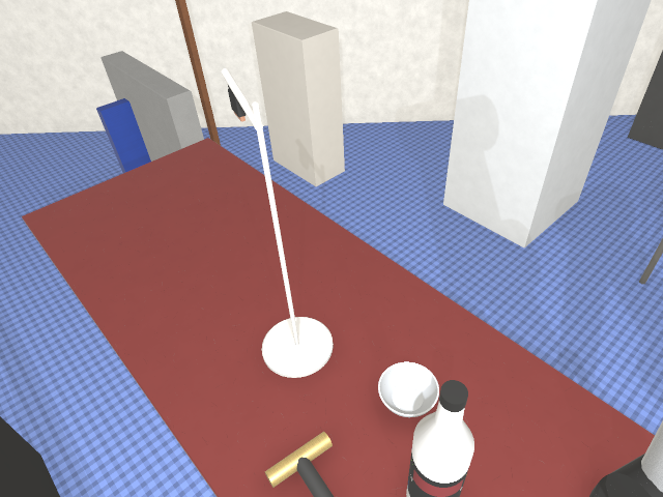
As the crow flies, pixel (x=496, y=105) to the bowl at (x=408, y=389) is 1672mm.
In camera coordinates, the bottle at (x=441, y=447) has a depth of 561mm.
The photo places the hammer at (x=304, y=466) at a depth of 746mm.
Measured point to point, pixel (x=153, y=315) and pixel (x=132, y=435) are 1018mm apart.
